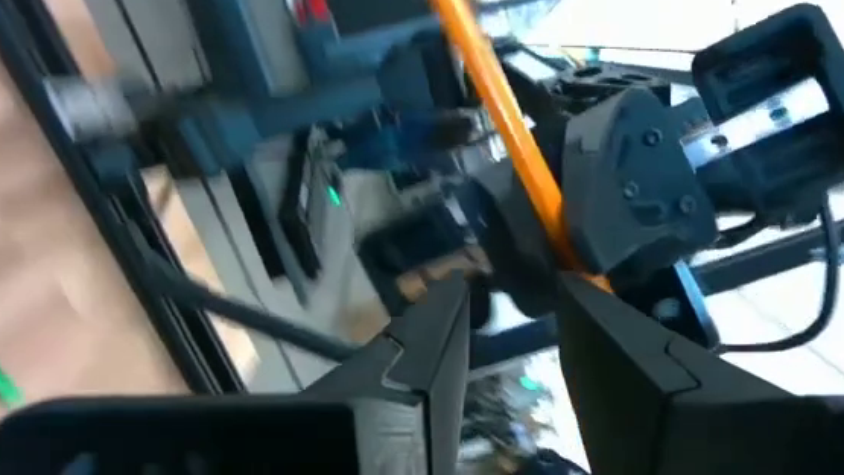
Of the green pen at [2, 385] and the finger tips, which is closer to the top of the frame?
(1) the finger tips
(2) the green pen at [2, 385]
1

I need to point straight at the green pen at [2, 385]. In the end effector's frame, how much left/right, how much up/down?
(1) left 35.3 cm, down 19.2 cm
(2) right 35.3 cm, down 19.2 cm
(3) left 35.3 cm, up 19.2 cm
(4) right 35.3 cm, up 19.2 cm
1

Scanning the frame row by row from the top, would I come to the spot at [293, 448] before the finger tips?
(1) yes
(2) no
2

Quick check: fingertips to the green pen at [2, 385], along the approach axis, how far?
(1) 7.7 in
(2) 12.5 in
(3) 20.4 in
1

